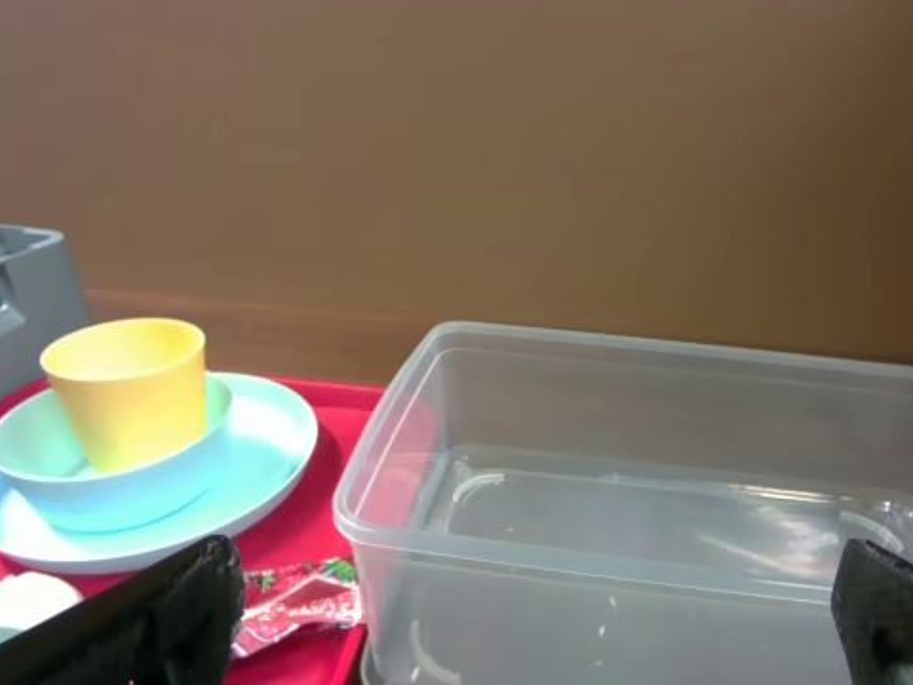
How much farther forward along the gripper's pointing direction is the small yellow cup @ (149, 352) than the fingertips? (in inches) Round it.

10in forward.

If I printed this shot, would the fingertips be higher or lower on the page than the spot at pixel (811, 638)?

In the shot, the fingertips appear higher than the spot at pixel (811, 638).

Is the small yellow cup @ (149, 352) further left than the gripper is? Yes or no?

Yes.

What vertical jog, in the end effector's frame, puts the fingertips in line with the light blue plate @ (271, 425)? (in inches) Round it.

Move the gripper 6in down.

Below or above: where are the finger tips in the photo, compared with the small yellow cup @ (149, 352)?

In the photo, the finger tips are below the small yellow cup @ (149, 352).

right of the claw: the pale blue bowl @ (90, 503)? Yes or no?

No.

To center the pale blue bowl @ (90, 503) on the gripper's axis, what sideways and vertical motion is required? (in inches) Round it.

It's 9in left and 5in down in the gripper's frame.

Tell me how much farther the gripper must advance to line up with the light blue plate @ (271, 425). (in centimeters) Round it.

Around 28cm forward.

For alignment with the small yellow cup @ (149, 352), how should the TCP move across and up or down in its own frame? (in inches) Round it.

It's 9in left and 3in down.

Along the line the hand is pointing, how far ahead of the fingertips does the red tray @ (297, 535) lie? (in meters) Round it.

It's 0.19m.

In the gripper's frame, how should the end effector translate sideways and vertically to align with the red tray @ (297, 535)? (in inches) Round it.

The sideways and vertical offset from the gripper's axis to the red tray @ (297, 535) is 5in left and 7in down.

